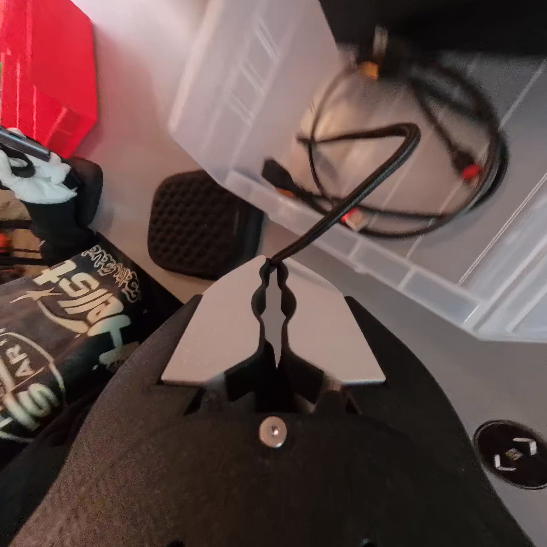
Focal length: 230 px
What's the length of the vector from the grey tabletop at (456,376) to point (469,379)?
0.7 centimeters

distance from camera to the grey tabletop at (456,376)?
14.8 centimeters

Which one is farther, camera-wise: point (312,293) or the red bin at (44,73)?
the red bin at (44,73)

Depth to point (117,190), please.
41.0 centimeters

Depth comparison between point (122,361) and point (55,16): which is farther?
point (55,16)

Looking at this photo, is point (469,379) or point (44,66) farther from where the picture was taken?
point (44,66)

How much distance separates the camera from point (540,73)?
13.4 centimeters

